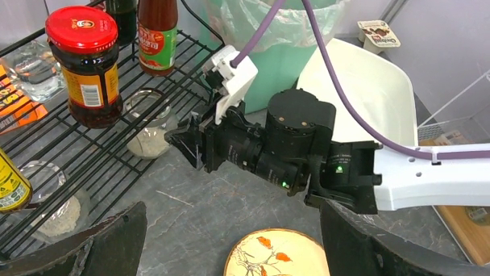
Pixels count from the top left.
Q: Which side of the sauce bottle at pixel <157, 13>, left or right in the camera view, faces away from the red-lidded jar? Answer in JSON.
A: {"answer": "right"}
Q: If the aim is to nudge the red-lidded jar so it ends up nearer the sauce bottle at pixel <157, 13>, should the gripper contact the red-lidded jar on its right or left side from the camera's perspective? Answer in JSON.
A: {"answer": "left"}
